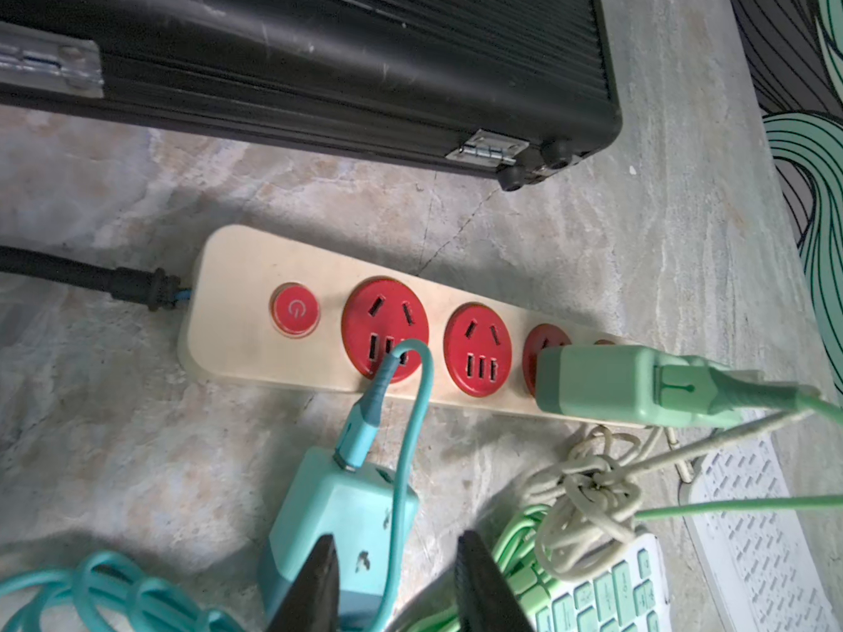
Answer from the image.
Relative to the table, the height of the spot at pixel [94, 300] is 0 millimetres.
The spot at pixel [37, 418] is 0 millimetres above the table.
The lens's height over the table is 166 millimetres.
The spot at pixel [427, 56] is 63 millimetres above the table.
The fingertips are 77 millimetres off the table.
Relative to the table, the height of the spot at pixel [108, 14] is 57 millimetres.
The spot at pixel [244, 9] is 62 millimetres above the table.
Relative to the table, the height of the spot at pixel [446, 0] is 63 millimetres.
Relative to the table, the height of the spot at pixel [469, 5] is 63 millimetres.
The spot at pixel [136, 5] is 60 millimetres above the table.
